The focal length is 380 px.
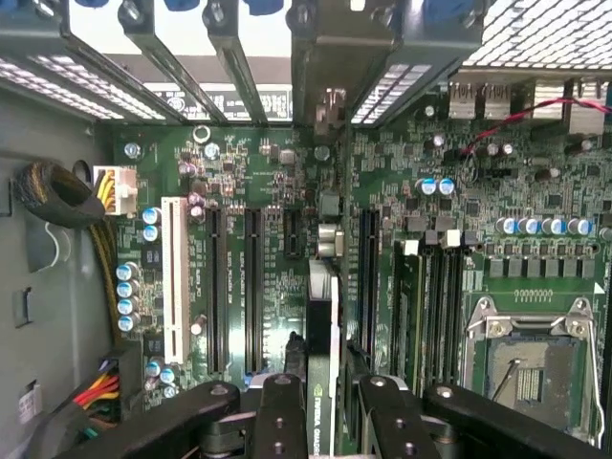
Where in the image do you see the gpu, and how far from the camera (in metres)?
(323, 316), 0.131 metres

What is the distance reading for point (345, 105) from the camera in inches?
6.08

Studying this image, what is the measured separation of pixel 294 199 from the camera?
20.3 cm

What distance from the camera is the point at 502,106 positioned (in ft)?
0.609

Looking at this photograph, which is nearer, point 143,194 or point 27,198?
point 27,198

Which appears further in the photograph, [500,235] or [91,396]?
[500,235]

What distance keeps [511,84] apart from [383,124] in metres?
0.062

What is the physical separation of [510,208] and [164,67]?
7.27 inches

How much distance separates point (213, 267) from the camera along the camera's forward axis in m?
0.203

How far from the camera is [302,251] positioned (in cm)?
20.4

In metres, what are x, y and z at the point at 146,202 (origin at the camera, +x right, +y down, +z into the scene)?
(-0.085, -0.017, 0.201)

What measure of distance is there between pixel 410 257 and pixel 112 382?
16.1cm

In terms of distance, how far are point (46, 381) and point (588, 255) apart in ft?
0.915

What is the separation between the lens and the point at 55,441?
147 millimetres

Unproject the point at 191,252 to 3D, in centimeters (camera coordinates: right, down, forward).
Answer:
(-6.1, 1.0, 20.2)

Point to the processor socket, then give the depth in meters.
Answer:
(531, 373), 0.213 meters

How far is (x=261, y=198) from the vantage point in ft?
0.664

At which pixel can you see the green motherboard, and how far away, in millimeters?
(277, 172), 201 millimeters

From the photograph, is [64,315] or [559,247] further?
[559,247]

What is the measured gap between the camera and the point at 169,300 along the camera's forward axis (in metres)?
0.194
